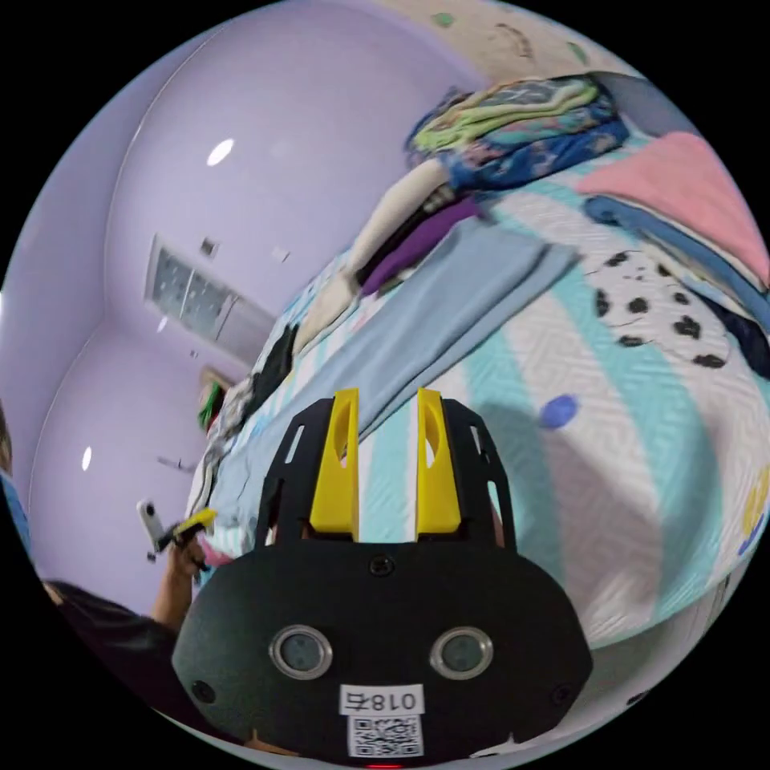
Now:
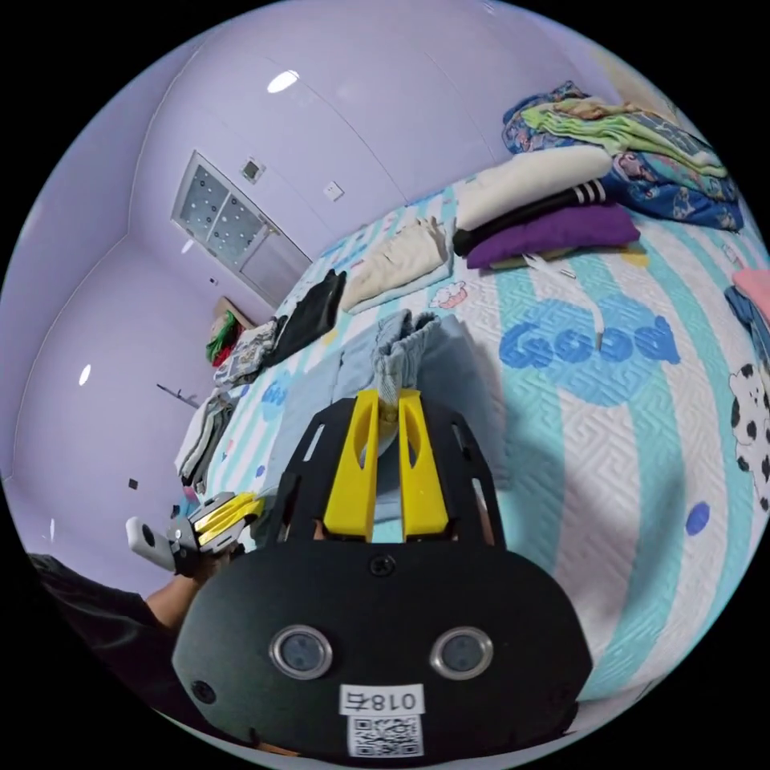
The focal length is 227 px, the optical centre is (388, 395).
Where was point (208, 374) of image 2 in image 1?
[203, 439]
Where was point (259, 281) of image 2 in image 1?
[234, 346]
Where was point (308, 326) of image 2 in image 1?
[274, 375]
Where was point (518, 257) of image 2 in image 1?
[394, 276]
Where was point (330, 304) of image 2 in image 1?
[287, 353]
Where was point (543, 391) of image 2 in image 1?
[404, 364]
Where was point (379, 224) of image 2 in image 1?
[323, 275]
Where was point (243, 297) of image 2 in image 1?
[223, 363]
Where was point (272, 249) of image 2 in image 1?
[240, 316]
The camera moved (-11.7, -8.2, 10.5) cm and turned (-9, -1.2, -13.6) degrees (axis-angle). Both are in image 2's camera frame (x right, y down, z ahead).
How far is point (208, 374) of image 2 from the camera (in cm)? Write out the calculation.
Match in image 1: (203, 439)
Lens distortion: too large to triangulate
Depth ~ 205.5 cm
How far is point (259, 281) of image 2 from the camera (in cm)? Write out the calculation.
Match in image 1: (234, 346)
Lens distortion: too large to triangulate
Depth ~ 165.8 cm
